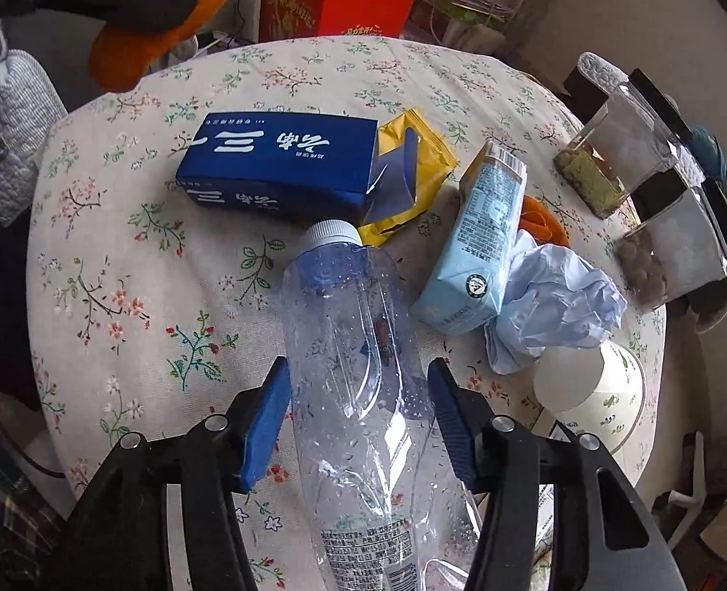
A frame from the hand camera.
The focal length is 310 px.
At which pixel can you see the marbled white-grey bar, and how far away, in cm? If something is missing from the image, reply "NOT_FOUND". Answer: NOT_FOUND
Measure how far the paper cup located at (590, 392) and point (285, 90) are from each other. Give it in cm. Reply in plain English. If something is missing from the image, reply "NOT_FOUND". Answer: My estimate is 31.3 cm.
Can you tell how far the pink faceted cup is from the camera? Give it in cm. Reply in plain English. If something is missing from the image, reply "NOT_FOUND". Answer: NOT_FOUND
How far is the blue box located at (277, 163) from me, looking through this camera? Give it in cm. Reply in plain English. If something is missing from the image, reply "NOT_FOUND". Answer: 13.5 cm from the camera.
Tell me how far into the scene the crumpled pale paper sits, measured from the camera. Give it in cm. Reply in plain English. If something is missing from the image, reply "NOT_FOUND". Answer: Approximately 13.8 cm.
